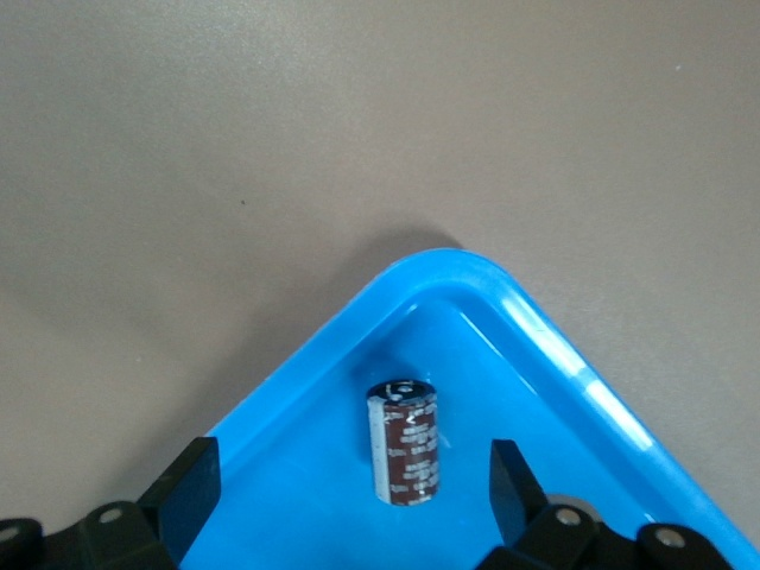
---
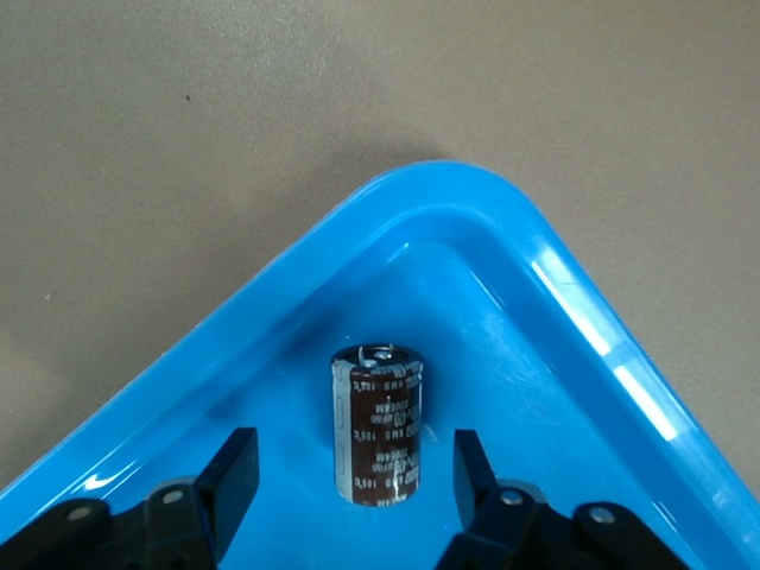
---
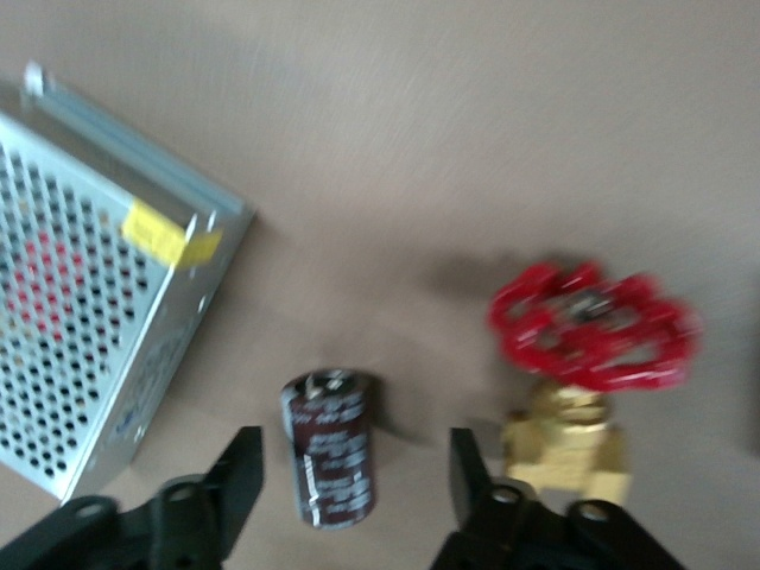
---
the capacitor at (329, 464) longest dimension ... 5.2 cm
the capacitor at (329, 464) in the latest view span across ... 2.6 cm
